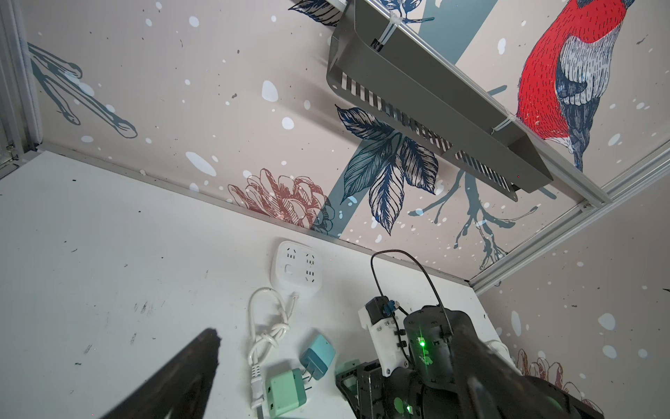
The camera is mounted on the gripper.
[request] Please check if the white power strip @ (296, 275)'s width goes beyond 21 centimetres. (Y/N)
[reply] N
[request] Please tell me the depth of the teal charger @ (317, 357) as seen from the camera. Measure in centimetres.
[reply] 36.8 centimetres
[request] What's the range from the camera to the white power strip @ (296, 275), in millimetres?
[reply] 445 millimetres
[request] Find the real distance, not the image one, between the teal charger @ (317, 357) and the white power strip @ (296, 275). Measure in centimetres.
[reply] 13.2 centimetres
